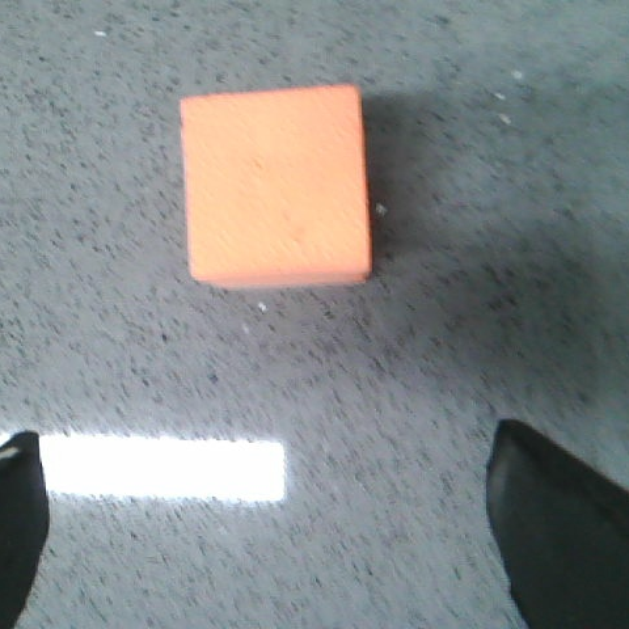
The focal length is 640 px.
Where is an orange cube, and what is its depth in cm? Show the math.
Location: (277, 212)
Edge pixels: (186, 193), (364, 182)
Apparent size = √((364 - 186)² + (193 - 182)²) = 178 px
Actual size ≈ 5.9 cm
Depth = focal length · actual size / apparent size = 640 · 5.9 / 178 = 21.2 cm
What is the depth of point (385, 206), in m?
0.269
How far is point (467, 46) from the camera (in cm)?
26.8
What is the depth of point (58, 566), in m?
0.279
